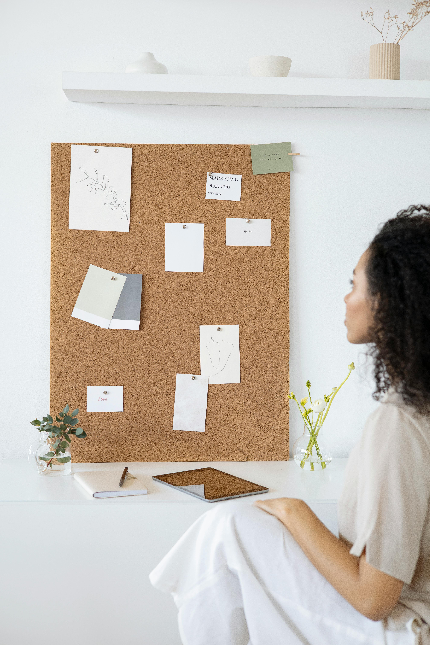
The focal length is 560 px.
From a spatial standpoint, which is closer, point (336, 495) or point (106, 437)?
point (336, 495)

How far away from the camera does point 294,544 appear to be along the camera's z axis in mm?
814

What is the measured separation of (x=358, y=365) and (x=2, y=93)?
3.84 feet

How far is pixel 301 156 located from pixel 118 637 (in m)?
1.22

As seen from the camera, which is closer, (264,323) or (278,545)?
(278,545)

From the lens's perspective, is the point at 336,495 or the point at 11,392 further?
the point at 11,392

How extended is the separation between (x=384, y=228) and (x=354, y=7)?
0.94 metres

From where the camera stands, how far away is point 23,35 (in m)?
1.43

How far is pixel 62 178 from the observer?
1.43 m

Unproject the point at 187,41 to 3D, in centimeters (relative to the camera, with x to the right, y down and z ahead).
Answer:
(-7, -73, 145)

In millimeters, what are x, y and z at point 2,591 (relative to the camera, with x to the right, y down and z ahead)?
(-430, 543, 1127)

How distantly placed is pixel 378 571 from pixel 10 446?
1056 millimetres

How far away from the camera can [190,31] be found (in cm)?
145

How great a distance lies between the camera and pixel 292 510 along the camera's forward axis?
2.77ft

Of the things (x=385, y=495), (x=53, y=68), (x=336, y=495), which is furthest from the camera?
(x=53, y=68)

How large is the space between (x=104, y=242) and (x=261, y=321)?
455 millimetres

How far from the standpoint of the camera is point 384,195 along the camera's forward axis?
1505mm

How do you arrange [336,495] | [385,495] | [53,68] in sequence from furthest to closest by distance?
[53,68] > [336,495] > [385,495]

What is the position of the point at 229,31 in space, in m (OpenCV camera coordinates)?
(0.04, -0.76, 1.45)

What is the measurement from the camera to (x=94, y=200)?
144 centimetres

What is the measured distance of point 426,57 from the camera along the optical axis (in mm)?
1490

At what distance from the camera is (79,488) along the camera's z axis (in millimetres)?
1231

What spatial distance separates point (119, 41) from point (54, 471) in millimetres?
1091
